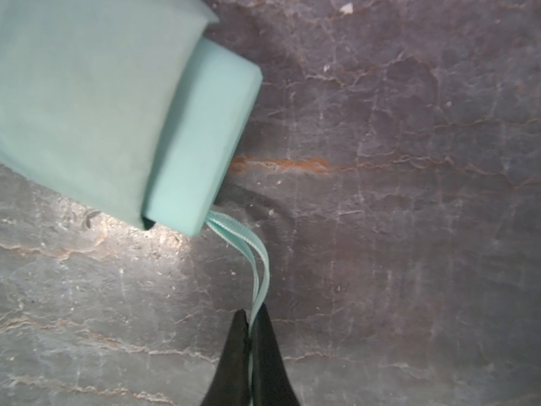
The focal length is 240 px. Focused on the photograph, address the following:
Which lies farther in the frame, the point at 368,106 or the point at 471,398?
the point at 471,398

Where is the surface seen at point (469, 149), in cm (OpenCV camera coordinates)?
(8.3, -2.1, 10.7)

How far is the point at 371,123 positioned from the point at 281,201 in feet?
0.15

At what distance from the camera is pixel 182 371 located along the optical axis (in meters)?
0.11

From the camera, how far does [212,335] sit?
10.9cm

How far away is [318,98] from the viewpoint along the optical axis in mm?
96

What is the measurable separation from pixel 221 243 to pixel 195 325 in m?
0.04

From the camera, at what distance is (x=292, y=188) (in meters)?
0.10

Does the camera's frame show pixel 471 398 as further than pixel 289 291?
Yes

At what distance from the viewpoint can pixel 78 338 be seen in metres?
0.10

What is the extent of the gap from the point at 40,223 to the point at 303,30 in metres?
0.13

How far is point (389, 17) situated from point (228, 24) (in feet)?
0.20

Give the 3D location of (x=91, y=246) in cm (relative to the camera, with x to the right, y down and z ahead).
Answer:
(-7.8, 1.7, 9.5)

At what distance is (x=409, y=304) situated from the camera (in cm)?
11.8

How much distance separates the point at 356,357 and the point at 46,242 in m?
0.15

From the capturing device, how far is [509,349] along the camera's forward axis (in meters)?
0.13

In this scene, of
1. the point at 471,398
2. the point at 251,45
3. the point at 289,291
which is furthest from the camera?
the point at 471,398

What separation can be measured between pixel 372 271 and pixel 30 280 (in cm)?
15.3

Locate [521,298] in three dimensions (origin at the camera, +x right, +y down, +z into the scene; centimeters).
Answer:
(11.6, 4.1, 12.4)

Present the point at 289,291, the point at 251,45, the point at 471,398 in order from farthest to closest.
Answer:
the point at 471,398
the point at 289,291
the point at 251,45

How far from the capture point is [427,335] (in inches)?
4.80

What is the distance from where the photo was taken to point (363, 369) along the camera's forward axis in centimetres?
12.1
